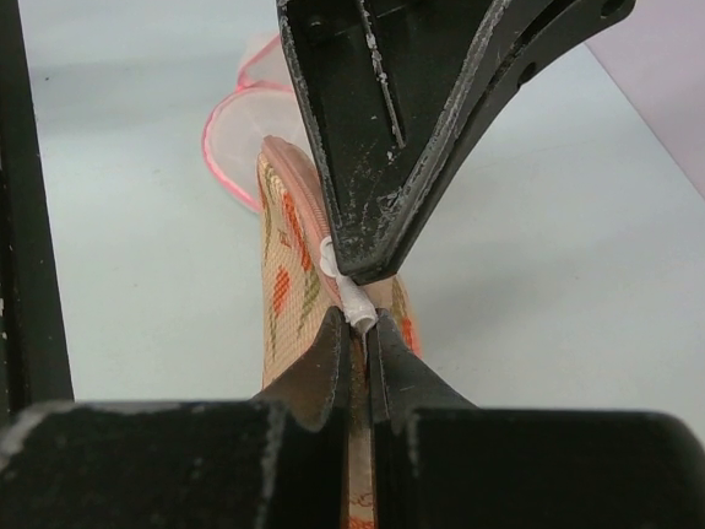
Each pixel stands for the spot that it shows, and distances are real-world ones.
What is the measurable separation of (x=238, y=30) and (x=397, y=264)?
21.34 inches

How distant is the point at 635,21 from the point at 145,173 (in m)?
0.62

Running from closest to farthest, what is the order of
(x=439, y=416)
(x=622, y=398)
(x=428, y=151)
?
(x=439, y=416), (x=428, y=151), (x=622, y=398)

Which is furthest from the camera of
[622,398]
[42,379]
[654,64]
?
[654,64]

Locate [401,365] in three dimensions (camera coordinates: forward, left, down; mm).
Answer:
(96, -10, 20)

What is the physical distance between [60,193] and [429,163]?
1.398 feet

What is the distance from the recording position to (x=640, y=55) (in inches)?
23.90

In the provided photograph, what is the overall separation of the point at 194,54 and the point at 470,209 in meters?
0.35

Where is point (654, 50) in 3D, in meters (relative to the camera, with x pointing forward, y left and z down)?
(0.589, -0.382, -0.270)

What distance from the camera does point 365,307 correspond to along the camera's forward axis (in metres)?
0.13

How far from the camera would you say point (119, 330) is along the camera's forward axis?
1.276ft

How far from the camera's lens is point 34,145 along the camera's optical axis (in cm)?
45.6

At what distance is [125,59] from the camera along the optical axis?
521 mm

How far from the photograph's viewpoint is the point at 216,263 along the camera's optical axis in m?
0.43

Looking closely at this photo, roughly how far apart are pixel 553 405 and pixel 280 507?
17.33 inches

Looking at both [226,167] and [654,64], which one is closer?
[226,167]

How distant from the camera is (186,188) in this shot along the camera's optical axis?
0.46 m

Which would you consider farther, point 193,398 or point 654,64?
point 654,64

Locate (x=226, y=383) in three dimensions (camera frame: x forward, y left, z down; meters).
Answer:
(0.383, 0.100, 0.095)

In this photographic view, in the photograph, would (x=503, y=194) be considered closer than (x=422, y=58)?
No

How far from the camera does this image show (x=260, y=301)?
1.374ft

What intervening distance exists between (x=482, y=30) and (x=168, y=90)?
46.9 cm

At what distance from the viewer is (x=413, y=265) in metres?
0.46
